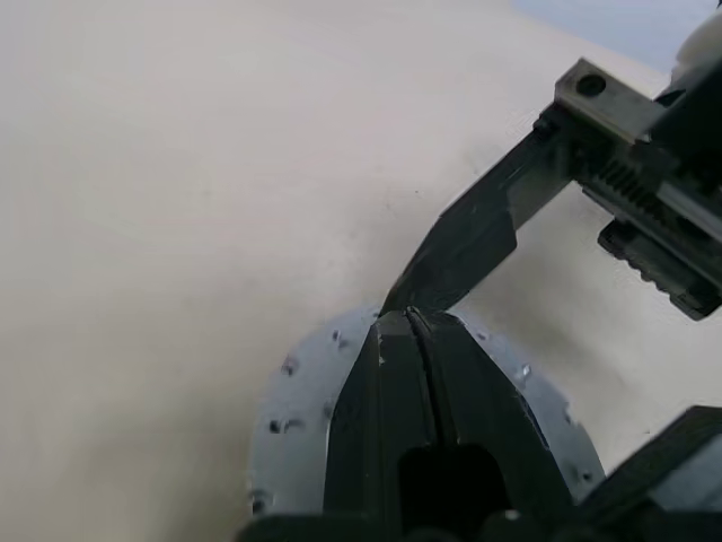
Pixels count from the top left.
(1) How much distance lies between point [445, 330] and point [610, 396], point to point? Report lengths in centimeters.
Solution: 13.3 centimeters
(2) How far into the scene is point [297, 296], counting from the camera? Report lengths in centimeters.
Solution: 17.4 centimeters
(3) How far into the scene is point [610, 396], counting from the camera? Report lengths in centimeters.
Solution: 17.5 centimeters
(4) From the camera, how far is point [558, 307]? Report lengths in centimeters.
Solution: 20.3 centimeters
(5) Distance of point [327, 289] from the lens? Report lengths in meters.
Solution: 0.179 meters
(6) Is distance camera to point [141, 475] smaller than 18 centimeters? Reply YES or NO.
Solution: YES
